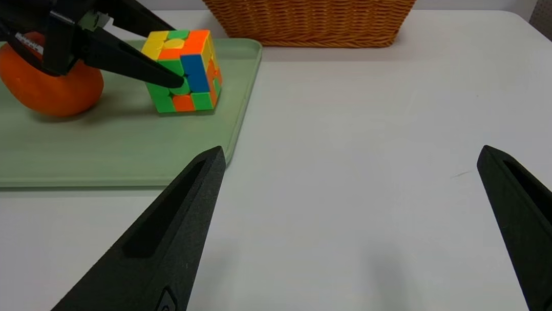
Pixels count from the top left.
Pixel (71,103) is 22 mm above the work surface.
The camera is 186 mm above the work surface.
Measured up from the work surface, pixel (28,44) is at 80 mm.
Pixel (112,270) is 124 mm above the work surface.
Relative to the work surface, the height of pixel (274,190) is 0 mm.
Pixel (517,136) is 0 mm above the work surface.
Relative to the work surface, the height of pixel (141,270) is 124 mm.
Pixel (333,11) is 53 mm above the work surface.
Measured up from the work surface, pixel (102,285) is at 125 mm.
